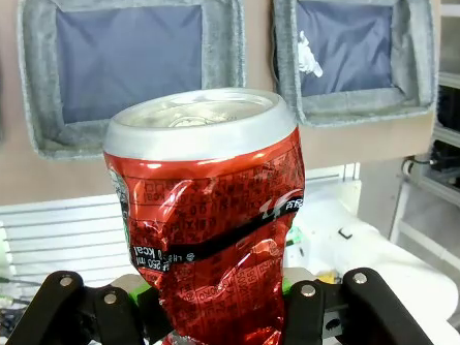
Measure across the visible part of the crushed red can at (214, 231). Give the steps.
Actual size ≈ 5.2 cm
Edges: (128, 244), (292, 221)
Apparent size = sqrt((292 - 128)^2 + (244 - 221)^2) = 166 px
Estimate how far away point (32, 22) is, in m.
0.449
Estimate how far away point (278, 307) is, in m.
0.119
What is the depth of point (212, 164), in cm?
9.9
